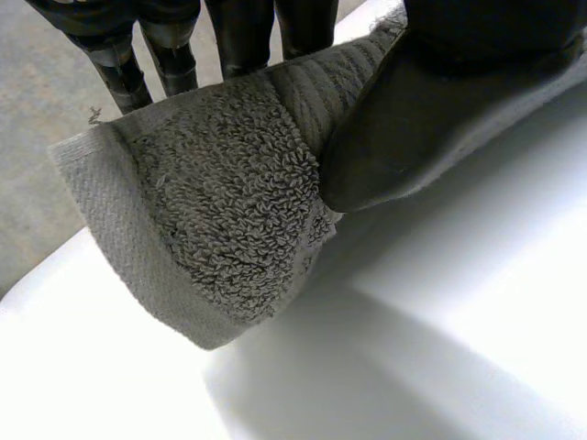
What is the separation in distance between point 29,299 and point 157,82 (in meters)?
0.404

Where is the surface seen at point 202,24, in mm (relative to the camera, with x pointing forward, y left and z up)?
(655, 169, 365)

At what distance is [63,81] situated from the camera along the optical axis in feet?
1.867

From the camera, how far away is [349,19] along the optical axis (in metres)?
0.770

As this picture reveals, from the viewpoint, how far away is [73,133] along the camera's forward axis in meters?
0.594

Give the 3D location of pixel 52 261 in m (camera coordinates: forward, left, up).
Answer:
(0.575, 0.389, -0.062)

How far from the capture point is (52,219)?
610 mm

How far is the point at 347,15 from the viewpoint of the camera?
0.804m

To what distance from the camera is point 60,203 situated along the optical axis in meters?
0.610

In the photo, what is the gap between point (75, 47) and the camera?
56.6 cm

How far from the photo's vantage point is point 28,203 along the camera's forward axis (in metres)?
0.586

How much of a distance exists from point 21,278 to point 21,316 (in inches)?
6.79

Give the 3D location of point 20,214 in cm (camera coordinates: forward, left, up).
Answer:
(58.4, 44.8, 1.5)

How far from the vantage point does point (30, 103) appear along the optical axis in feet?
1.817
